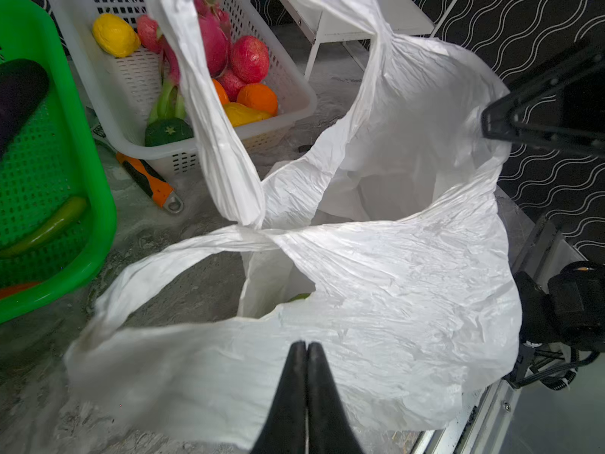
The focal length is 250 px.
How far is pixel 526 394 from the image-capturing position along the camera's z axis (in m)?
0.38

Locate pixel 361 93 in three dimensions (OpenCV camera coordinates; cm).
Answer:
(4.2, -8.9, 17.5)

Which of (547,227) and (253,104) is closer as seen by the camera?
(253,104)

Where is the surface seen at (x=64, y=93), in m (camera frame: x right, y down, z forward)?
(-0.249, -0.131, 0.265)

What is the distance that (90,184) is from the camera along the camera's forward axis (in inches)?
9.45

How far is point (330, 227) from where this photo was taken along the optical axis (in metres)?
0.14

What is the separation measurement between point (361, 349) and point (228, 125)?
149mm

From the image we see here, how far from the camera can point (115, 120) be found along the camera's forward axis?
266 millimetres

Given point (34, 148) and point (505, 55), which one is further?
point (505, 55)

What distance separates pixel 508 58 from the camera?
492mm

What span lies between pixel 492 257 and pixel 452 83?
126 mm

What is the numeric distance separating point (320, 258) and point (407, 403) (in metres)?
0.14

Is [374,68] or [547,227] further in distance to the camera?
[547,227]

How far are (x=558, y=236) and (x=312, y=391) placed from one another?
0.76 metres

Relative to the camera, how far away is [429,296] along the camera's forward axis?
174 mm

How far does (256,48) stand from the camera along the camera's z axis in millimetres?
369

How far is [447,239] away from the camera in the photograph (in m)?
0.17
